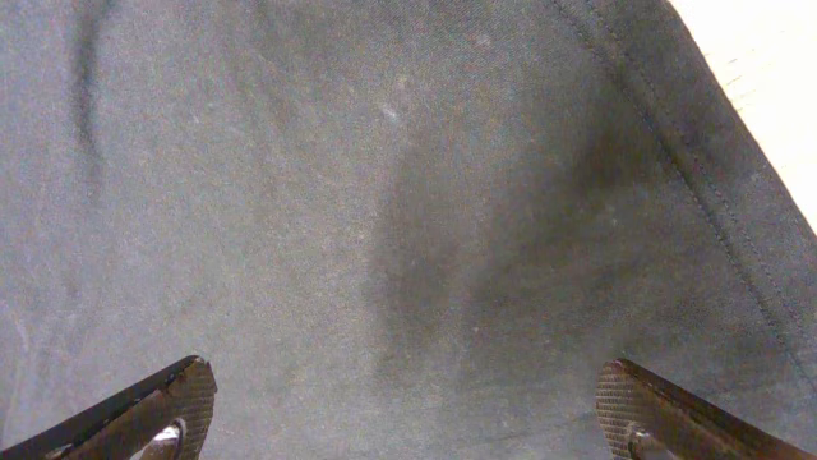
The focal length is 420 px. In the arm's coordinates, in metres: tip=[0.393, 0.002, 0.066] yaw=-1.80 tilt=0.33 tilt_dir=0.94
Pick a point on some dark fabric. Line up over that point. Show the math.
Dark fabric: pixel (412, 203)
Going straight down, the gripper lands at: (463, 264)
Error right in the image ≈ -0.021 m
Error up in the image ≈ 0.023 m
Image right, in the arm's axes = (cos(yaw), sin(yaw)) = (cos(-1.80), sin(-1.80)) = (-0.227, -0.974)
Image up, in the arm's axes = (-sin(yaw), cos(yaw)) = (0.974, -0.227)
Move = error right × image right + error up × image up = -0.021 × (-0.227, -0.974) + 0.023 × (0.974, -0.227) = (0.027, 0.015) m
Goal = tip + move = (0.393, 0.002) + (0.027, 0.015) = (0.420, 0.017) m
Distance to move = √(0.027² + 0.015²) = 0.031 m
Already lined up (within 0.02 m)? 0.031 ≥ 0.02, so no
